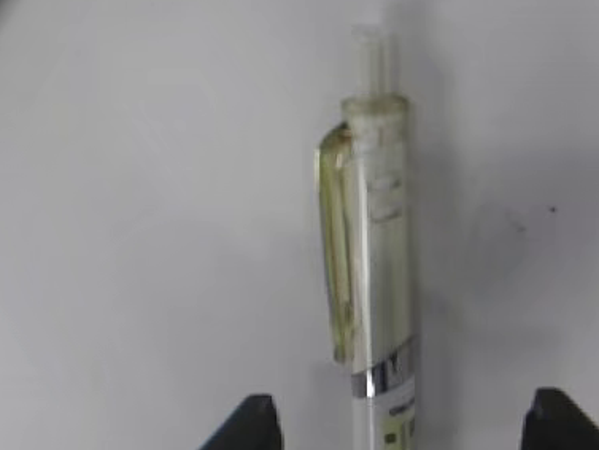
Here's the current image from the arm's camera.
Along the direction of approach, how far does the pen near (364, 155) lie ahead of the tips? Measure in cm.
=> I'd say 2.0 cm.
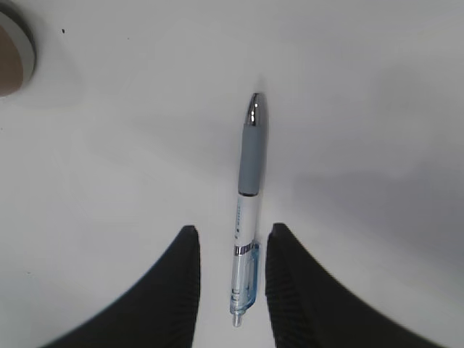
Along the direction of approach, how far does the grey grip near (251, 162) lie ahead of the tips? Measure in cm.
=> I'd say 7.1 cm.
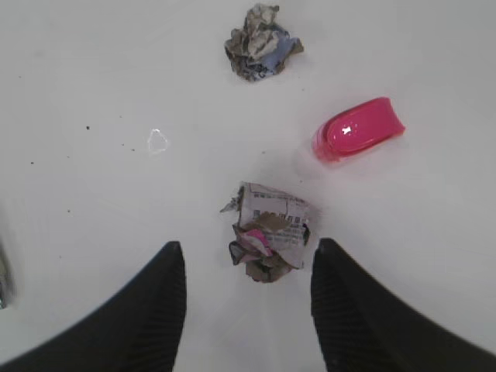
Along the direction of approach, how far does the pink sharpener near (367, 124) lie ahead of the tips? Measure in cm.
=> I'd say 5.1 cm.
